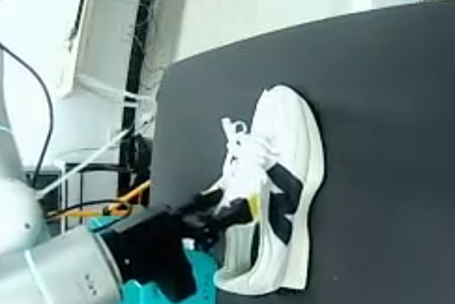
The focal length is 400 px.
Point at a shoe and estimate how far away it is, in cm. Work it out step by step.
Position in the image: (272, 171)
Endpoints: (252, 295), (282, 87)
Span in the image = √((282 - 252)² + (295 - 87)²) = 210 px
Physical span ≈ 28.1 cm
Depth = focal length · physical span / span in the image = 400 · 28.1 / 210 = 53.5 cm
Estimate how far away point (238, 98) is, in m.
0.676
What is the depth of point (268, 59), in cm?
60.8
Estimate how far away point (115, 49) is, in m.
3.192
